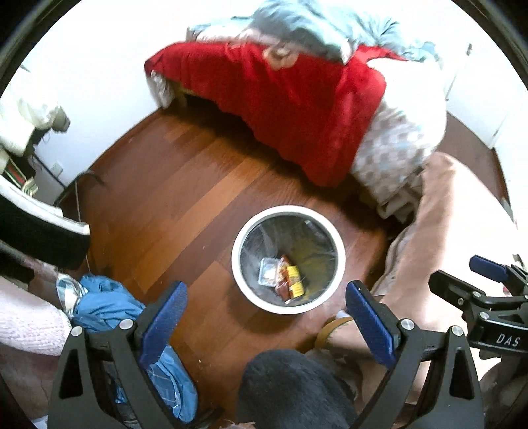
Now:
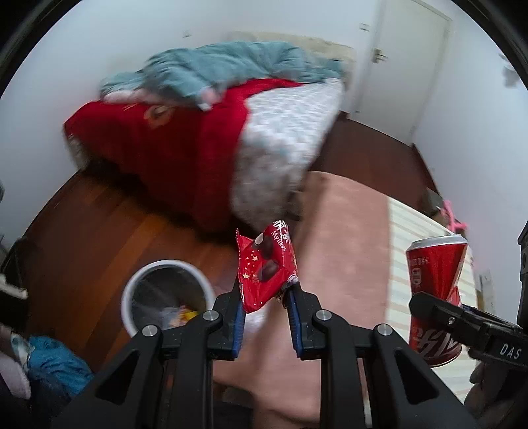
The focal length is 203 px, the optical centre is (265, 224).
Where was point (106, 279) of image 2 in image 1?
[189, 219]
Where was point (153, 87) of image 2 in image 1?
[272, 30]
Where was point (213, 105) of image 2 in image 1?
[350, 59]
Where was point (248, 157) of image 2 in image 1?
[388, 120]
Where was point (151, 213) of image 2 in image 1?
[249, 156]
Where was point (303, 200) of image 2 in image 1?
[424, 176]
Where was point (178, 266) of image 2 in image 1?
[308, 215]
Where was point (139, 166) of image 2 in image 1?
[246, 106]
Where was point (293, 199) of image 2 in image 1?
[419, 172]
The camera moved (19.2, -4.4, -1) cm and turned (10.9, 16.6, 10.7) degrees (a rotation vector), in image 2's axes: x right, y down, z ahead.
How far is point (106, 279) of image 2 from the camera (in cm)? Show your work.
In image 1: (189, 219)
Lens distortion: too large to triangulate
Depth by eye ≈ 66.5 cm
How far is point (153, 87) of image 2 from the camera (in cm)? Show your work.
In image 1: (272, 30)
Lens distortion: too large to triangulate
Depth by eye ≈ 54.4 cm
